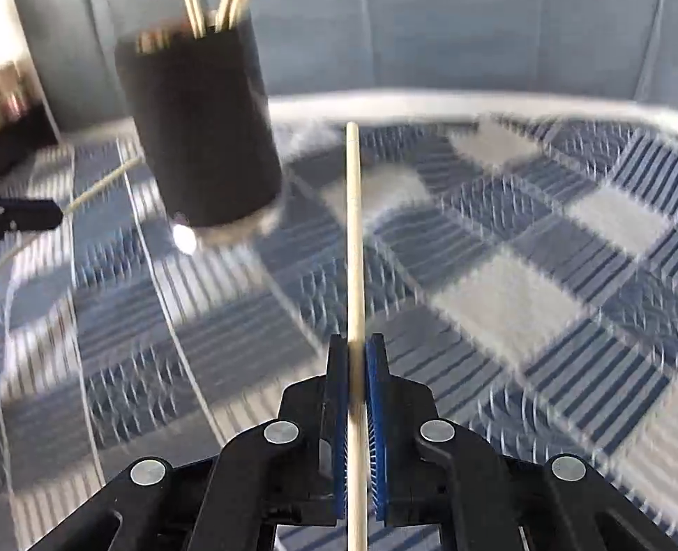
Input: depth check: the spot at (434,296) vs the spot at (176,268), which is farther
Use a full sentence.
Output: For the spot at (434,296) versus the spot at (176,268), the deeper object is the spot at (176,268).
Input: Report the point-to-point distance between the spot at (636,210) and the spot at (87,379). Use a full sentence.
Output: A string stretched from the spot at (636,210) to the spot at (87,379) would measure 43.6cm.
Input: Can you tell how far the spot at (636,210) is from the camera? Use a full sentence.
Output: The distance from the camera to the spot at (636,210) is 29.6cm.
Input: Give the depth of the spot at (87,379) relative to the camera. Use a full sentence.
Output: From where the picture was taken, the spot at (87,379) is about 24.3cm away.
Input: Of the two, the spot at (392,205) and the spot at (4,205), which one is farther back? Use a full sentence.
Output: Comparing how far the spot at (392,205) and the spot at (4,205) are from the camera, the farther is the spot at (392,205).
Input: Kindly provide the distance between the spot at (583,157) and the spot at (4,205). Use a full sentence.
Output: A string stretched from the spot at (583,157) to the spot at (4,205) would measure 46.6cm.
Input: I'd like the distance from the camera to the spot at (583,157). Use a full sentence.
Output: The spot at (583,157) has a depth from the camera of 34.8cm.
